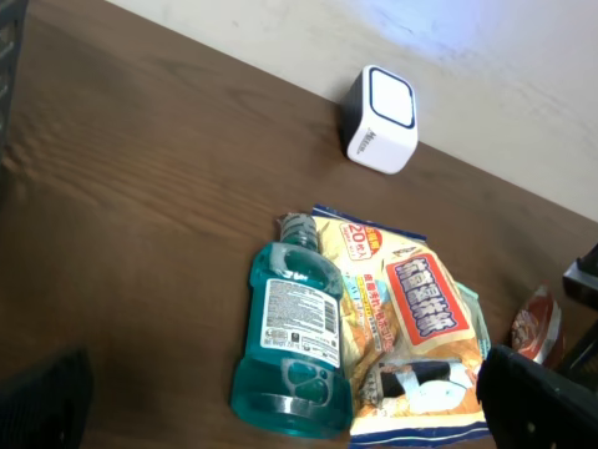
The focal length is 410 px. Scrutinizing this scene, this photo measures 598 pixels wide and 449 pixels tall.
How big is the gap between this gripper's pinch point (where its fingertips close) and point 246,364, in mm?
160

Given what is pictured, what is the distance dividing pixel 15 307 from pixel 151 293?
0.257 feet

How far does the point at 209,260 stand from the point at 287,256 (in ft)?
0.20

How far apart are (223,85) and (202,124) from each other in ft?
0.32

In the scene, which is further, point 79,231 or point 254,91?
point 254,91

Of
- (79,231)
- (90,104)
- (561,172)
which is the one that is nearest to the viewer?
(79,231)

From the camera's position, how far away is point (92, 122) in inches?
13.78

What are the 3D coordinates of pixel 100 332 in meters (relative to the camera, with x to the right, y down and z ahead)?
(-0.121, 0.065, 0.240)

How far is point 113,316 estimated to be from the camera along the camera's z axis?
0.25 meters

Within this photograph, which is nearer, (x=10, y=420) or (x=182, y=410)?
(x=10, y=420)

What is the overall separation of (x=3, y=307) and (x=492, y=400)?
249mm

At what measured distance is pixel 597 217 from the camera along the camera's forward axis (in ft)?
2.74

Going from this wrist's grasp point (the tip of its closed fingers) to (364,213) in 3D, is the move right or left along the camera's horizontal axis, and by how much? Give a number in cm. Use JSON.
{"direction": "right", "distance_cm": 7.8}

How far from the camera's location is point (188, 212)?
0.34 metres

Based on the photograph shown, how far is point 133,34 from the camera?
481 mm

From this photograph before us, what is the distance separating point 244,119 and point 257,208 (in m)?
0.14

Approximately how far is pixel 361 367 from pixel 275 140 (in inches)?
11.27

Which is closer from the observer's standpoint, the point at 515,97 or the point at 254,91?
the point at 254,91

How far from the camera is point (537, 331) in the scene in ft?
1.34

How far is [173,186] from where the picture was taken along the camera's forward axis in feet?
1.14

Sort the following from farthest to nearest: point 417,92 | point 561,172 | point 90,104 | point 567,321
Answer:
point 561,172
point 417,92
point 567,321
point 90,104

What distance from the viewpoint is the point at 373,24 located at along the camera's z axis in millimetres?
548

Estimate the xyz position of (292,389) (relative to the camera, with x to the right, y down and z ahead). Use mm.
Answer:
(-4, 96, 236)

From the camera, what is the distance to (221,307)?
293 millimetres

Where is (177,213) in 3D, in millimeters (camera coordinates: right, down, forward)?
(-100, -9, 329)

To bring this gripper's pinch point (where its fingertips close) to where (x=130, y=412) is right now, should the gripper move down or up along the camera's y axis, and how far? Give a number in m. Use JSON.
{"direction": "down", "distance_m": 0.070}

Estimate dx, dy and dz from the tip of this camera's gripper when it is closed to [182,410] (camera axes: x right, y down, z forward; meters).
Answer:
(-0.064, 0.076, 0.139)
